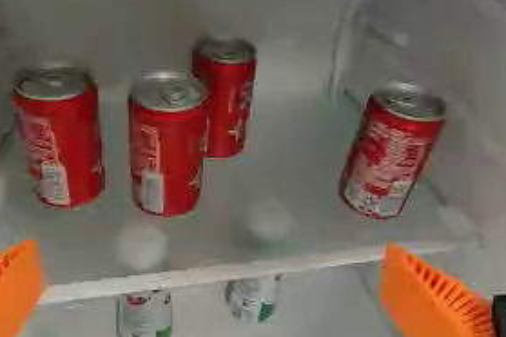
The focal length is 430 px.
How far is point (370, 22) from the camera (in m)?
0.48
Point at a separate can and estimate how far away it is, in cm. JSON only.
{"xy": [396, 151], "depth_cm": 32.3}
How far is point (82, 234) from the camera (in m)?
0.34
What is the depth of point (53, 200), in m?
0.34
